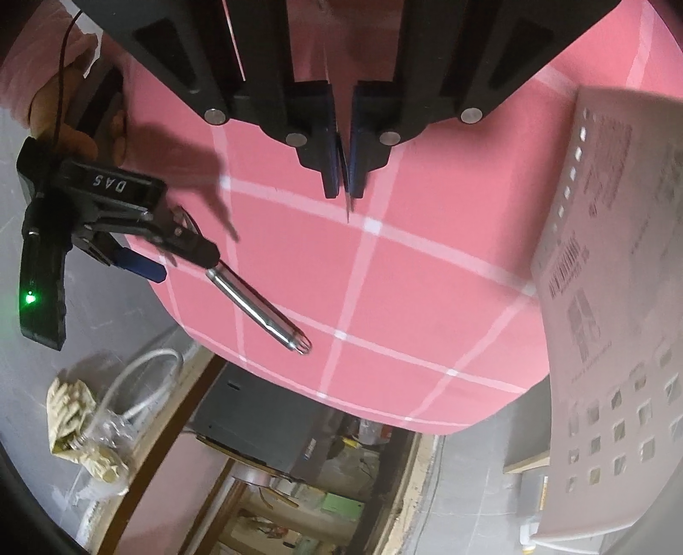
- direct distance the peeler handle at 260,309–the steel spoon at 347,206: 4.9in
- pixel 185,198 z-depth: 6.9in
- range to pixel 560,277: 3.2in
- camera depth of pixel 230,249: 7.7in
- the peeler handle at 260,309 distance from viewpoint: 8.3in
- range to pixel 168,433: 20.8in
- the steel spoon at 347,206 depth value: 5.6in
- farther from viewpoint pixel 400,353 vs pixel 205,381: pixel 205,381
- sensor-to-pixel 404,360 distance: 8.0in
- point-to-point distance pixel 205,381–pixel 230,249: 29.6in
